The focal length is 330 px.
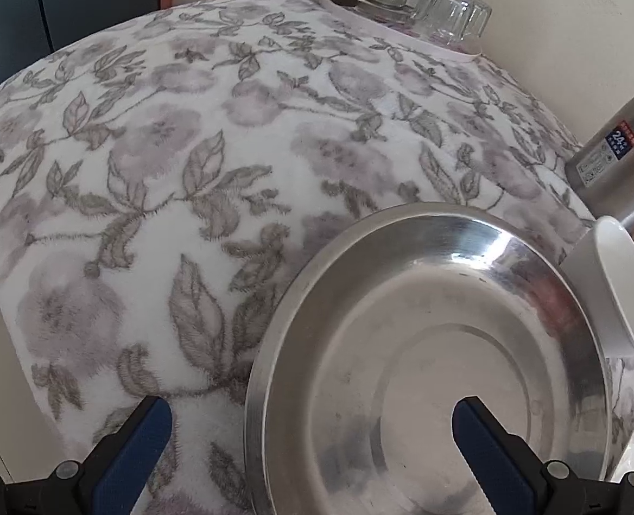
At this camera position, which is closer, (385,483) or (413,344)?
(385,483)

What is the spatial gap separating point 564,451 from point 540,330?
9.2cm

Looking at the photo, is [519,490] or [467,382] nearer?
[519,490]

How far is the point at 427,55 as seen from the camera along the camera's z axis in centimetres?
36.6

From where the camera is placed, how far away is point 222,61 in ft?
0.853

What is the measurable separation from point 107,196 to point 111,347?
94 millimetres

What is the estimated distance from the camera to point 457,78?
1.153 ft

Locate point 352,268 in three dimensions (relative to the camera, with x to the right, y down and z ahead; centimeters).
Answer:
(1.7, 0.5, 15.8)

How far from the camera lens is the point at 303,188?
0.664 feet

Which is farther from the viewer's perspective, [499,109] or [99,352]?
[499,109]

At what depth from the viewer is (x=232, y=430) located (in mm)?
130

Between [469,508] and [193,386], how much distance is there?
0.162 meters

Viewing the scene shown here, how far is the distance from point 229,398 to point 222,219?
96 millimetres

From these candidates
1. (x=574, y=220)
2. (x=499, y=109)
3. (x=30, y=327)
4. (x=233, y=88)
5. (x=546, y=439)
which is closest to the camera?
(x=30, y=327)

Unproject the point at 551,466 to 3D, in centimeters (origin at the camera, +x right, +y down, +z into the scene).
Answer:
(6.0, 5.0, 5.6)

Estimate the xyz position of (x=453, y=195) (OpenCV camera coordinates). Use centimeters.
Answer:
(10.2, -4.9, 23.3)

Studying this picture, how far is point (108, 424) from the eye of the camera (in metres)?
0.116

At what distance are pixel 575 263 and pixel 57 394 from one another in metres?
0.331

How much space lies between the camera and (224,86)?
24.0cm

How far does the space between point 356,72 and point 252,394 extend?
29.6 cm

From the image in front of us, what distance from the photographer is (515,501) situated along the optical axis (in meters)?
0.054

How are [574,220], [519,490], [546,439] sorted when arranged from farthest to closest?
[574,220], [546,439], [519,490]

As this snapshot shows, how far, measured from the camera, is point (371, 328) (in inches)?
6.63
